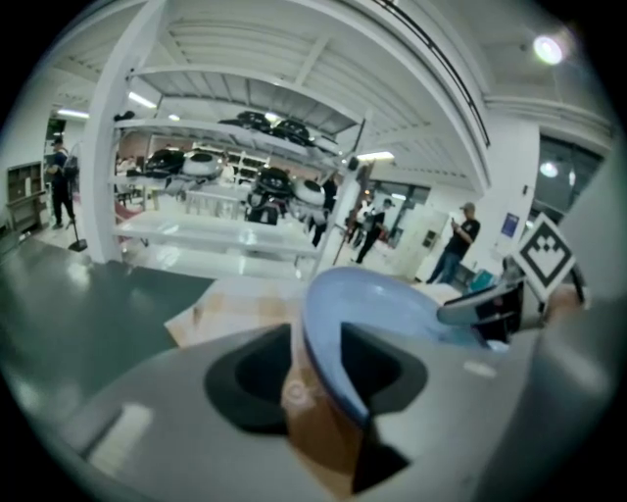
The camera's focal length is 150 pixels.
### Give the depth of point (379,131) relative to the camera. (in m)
2.36

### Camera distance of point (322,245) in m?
1.31

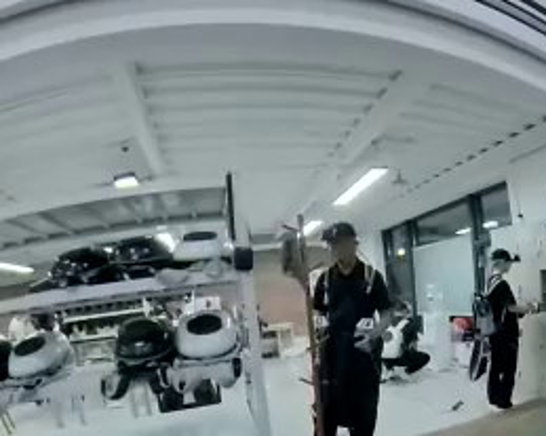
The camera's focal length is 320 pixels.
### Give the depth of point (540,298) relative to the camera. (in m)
2.44

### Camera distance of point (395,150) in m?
3.68

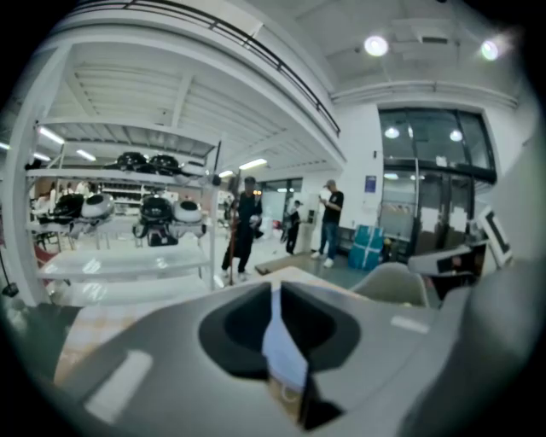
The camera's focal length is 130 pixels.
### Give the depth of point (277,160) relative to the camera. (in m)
3.99

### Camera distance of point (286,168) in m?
4.58

